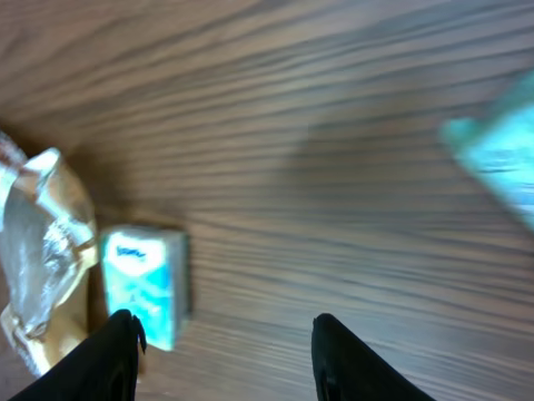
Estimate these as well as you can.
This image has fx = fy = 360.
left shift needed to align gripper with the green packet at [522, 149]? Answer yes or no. no
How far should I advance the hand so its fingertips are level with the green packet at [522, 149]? ~6.0 cm
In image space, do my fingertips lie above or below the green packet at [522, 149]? below
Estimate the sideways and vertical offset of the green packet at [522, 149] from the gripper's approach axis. right by 10.9 cm; up by 3.2 cm
